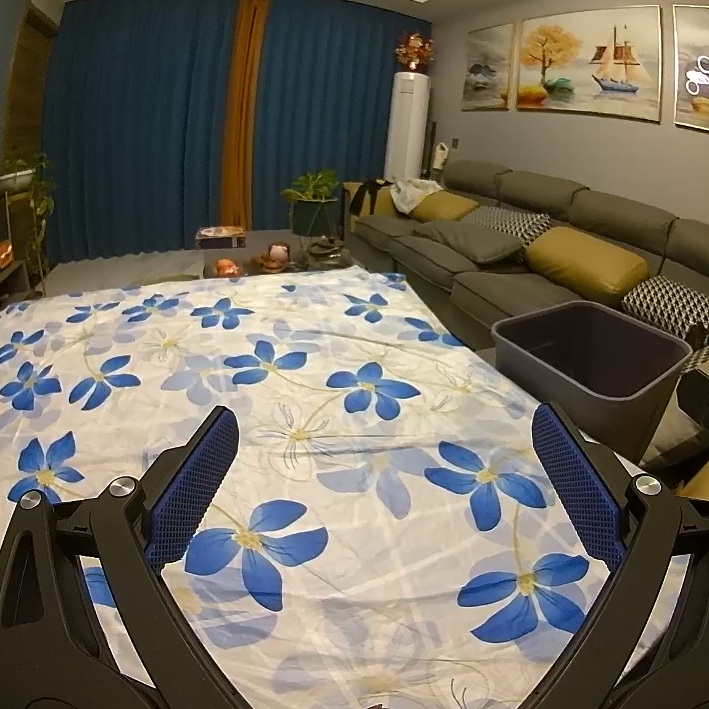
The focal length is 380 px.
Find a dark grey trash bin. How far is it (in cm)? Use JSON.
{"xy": [607, 366], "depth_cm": 54.1}
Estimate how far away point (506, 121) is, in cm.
258.9
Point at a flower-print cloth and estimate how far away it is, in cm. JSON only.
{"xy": [384, 547], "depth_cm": 23.2}
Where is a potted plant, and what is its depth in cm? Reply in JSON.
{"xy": [313, 199], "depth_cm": 148.1}
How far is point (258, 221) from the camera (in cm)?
324.7
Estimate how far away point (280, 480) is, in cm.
27.9
